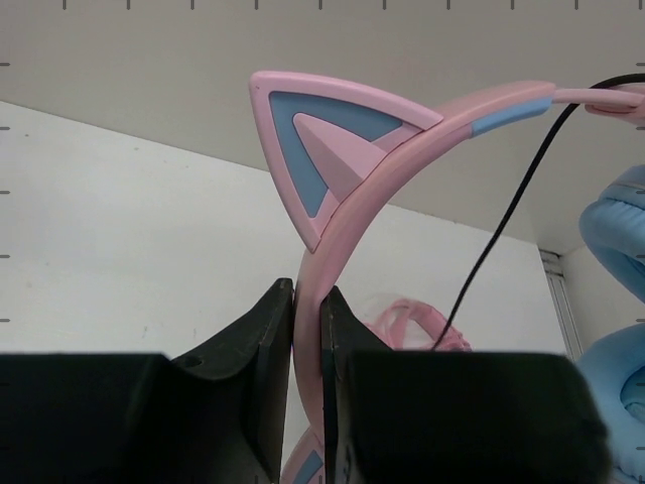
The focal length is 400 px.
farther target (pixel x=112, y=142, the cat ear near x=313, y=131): Pixel x=112, y=142
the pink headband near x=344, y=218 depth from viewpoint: 11 cm
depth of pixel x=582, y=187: 73 cm
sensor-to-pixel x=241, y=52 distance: 51 cm
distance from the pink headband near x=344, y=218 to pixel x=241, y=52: 48 cm
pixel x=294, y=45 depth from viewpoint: 50 cm
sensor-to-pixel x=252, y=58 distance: 52 cm
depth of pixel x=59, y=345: 48 cm
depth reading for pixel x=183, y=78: 55 cm
